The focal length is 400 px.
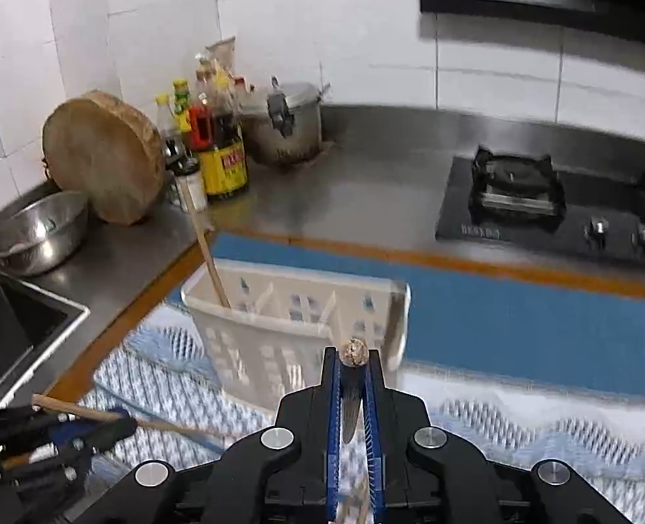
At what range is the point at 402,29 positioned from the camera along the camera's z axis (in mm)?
906

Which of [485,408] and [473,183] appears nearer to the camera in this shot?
[485,408]

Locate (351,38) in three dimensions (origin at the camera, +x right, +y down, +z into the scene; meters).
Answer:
(0.073, -0.603, 0.969)

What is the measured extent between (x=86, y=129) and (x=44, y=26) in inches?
16.37

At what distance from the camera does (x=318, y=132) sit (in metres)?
1.03

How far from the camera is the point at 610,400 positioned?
0.34m

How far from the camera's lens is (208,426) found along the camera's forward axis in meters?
0.39

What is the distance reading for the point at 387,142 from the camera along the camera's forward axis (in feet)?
3.55

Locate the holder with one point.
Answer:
(282, 325)

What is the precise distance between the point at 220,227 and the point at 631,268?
786 millimetres

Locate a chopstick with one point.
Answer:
(170,426)

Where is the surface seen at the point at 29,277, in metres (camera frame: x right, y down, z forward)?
(-0.637, 0.034, 0.705)

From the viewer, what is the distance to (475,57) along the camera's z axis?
878 mm

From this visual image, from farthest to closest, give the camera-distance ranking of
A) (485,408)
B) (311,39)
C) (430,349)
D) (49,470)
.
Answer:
(311,39) → (430,349) → (485,408) → (49,470)

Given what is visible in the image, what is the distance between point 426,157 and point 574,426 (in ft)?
2.69

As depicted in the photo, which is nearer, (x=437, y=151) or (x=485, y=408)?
(x=485, y=408)

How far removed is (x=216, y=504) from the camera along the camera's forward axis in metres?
0.06

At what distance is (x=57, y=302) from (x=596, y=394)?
2.744 ft

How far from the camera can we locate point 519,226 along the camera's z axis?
2.292 ft
